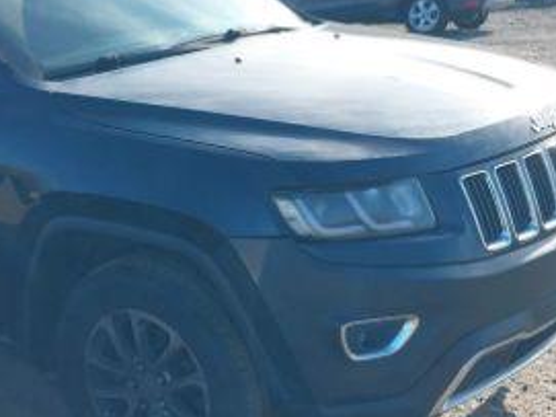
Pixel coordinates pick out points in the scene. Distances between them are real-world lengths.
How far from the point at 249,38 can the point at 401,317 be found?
1.71 metres

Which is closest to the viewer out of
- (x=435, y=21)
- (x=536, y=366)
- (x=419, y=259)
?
(x=419, y=259)

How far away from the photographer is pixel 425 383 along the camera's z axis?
3.04m

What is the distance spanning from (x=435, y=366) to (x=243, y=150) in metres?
0.83

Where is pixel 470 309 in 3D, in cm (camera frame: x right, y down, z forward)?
(54, 29, 303)

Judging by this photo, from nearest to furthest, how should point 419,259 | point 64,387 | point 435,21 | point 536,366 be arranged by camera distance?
point 419,259
point 64,387
point 536,366
point 435,21

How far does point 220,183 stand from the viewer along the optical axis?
3.00 meters

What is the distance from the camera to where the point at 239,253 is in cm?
299

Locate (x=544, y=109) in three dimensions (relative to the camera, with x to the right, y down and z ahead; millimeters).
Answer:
(860, -315, 3559)

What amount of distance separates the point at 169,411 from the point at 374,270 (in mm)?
868

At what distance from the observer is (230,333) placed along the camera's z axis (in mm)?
3118

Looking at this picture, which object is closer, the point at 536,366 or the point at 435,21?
the point at 536,366

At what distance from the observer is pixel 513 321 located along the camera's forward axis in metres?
3.18

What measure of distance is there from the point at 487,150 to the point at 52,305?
1537mm

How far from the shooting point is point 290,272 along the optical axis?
2936 mm

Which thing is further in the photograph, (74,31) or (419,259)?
(74,31)

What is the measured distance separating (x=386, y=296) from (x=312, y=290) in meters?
0.20

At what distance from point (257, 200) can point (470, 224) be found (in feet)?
2.04

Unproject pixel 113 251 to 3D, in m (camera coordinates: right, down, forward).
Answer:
(-0.54, 0.14, 3.40)

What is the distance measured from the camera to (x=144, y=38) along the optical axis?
3959 mm

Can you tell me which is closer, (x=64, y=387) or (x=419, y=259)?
(x=419, y=259)

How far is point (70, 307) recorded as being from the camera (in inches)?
134

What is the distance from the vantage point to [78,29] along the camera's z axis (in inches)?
151
